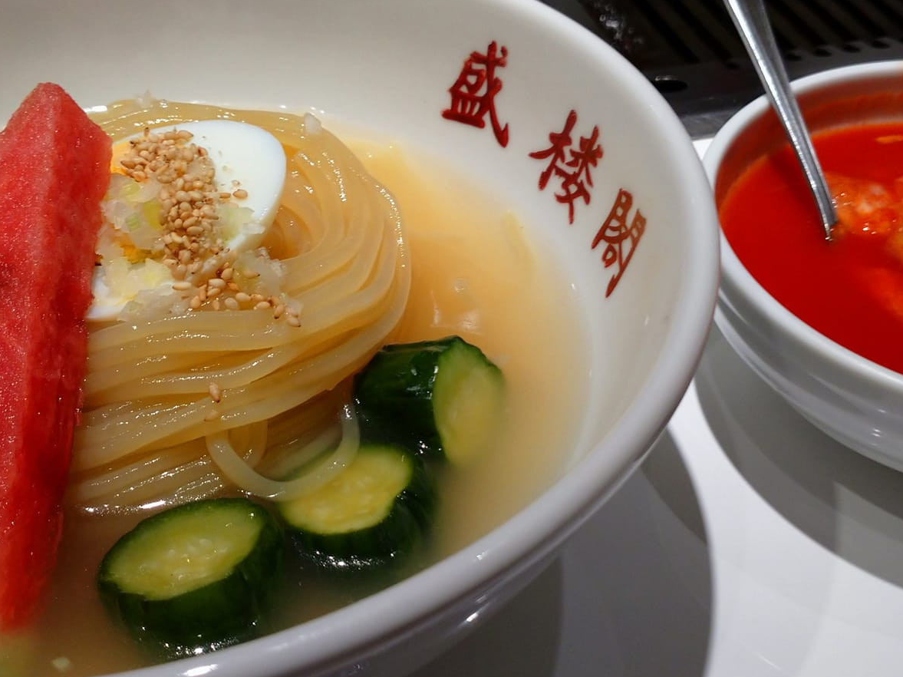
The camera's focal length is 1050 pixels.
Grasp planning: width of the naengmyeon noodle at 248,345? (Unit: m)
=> about 0.079 meters
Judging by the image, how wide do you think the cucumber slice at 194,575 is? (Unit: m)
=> about 0.030 meters
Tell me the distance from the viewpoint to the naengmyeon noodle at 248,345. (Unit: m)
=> about 0.199 meters
